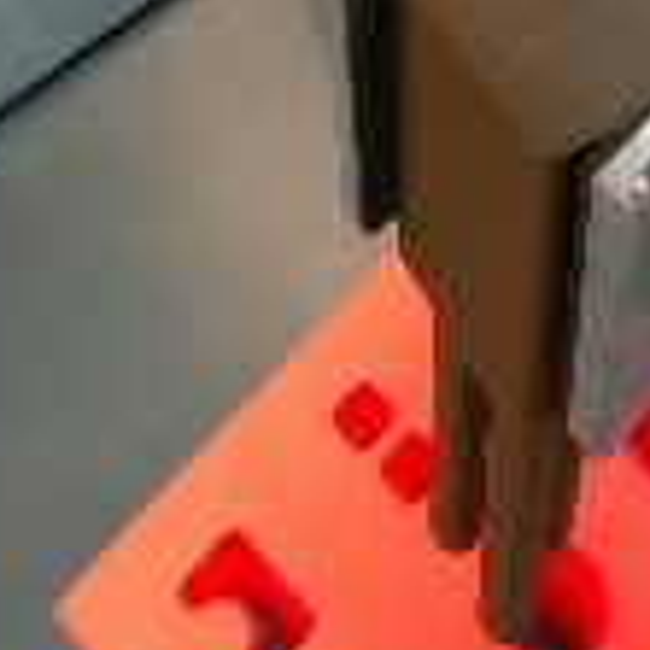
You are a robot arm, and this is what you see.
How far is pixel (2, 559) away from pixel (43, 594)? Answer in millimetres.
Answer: approx. 22 millimetres
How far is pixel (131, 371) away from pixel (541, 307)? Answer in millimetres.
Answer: approx. 315 millimetres
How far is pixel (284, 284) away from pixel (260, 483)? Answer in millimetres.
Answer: approx. 122 millimetres
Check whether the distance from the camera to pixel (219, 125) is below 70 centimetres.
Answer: yes
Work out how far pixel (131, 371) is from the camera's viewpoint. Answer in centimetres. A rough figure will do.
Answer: approx. 42 centimetres
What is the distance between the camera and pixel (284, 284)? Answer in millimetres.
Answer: approx. 434 millimetres
